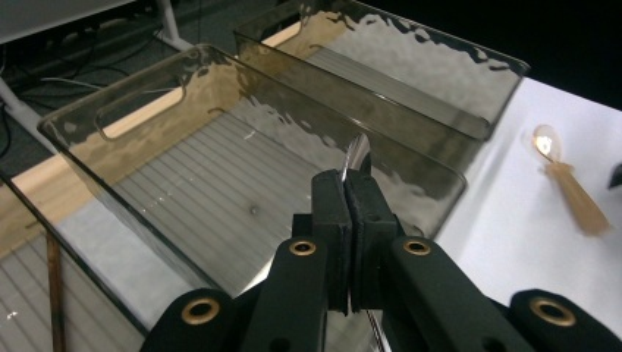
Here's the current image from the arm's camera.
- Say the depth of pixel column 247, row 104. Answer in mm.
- Estimated at 321 millimeters.
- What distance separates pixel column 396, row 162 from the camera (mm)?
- Pixel column 396, row 162 sits about 241 millimeters away.
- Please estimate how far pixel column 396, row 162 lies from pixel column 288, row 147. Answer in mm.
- approx 119 millimeters
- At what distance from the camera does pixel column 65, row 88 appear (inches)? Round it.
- It's 55 inches away.
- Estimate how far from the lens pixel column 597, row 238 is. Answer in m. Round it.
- Pixel column 597, row 238 sits about 0.28 meters away.
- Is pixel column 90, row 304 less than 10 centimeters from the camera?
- No.
